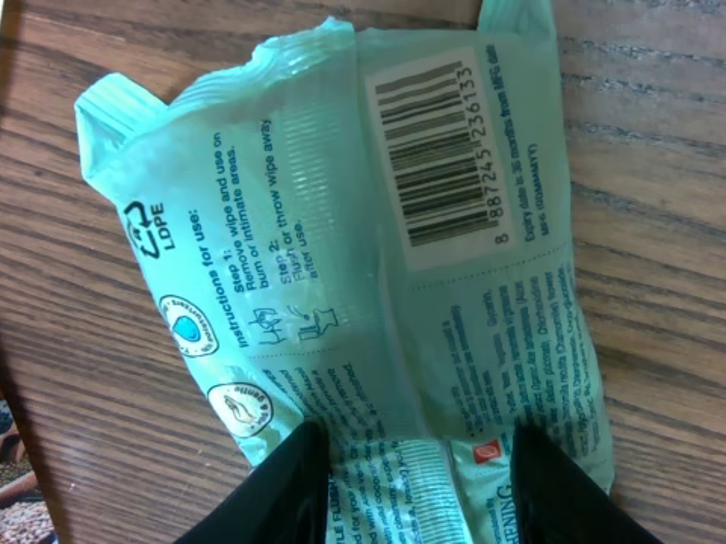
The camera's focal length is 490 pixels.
The lateral move that lines the hand up with the teal packet is 16 mm left.
In the wrist camera frame, the gripper points at the teal packet by going up.
The sideways and vertical offset from the gripper's axis to the small barcode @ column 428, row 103 is 1 mm left and 63 mm up.
